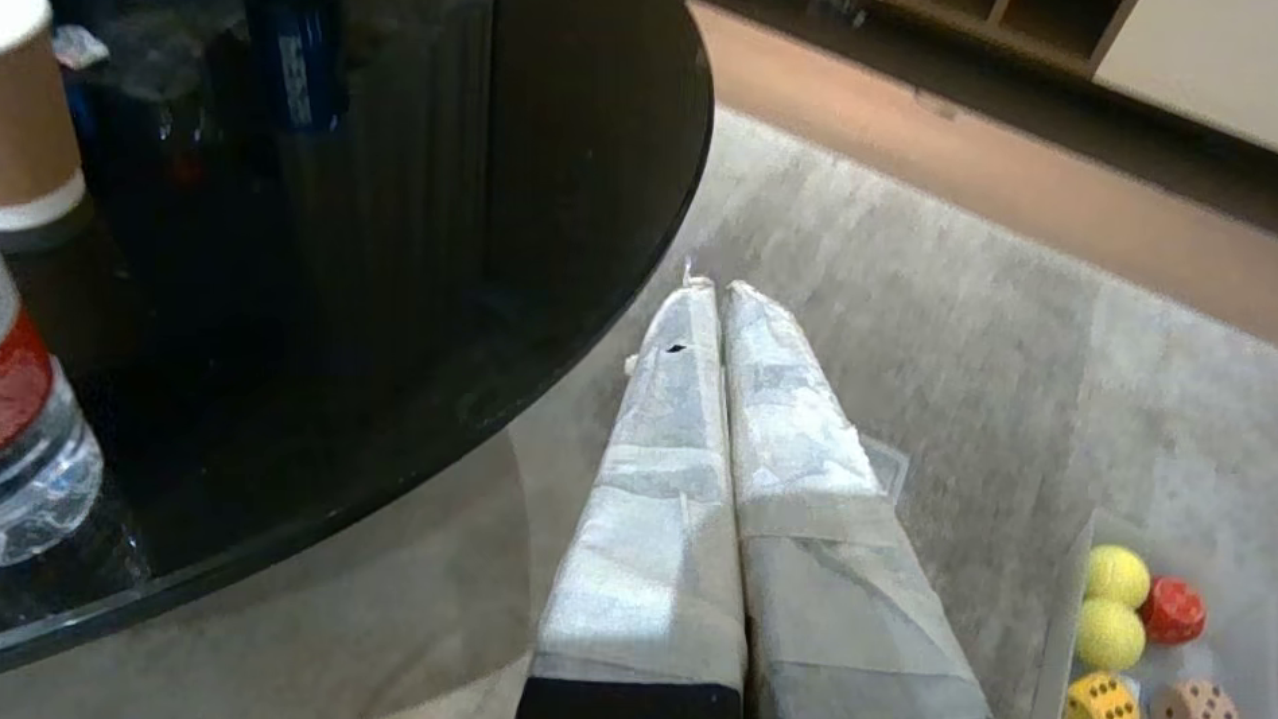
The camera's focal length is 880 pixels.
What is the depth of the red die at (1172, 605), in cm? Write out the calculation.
Physical size ~ 6.4 cm
Edge pixels: (1172, 576), (1172, 644)
Size in the image = 644 - 576 = 68 px
Distance = focal length * physical size / size in the image = 880 * 6.4 / 68 = 82.8 cm
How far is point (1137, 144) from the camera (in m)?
1.569
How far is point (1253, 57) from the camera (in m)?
1.335
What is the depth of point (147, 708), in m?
0.684
